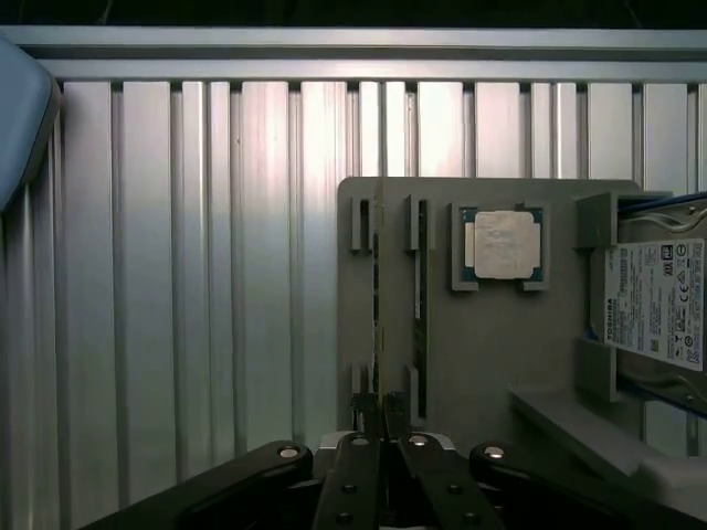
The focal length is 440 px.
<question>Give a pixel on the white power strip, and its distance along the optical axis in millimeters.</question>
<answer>I can't answer that: there isn't a white power strip in the photo.</answer>
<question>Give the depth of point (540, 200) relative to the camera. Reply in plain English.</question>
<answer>Seen from the camera, point (540, 200) lies at a depth of 291 mm.</answer>
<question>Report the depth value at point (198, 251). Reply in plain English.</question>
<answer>The camera depth at point (198, 251) is 292 mm.</answer>
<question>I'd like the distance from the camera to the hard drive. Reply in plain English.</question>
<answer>The camera depth at the hard drive is 223 mm.</answer>
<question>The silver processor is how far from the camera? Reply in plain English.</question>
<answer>The range from the camera to the silver processor is 277 mm.</answer>
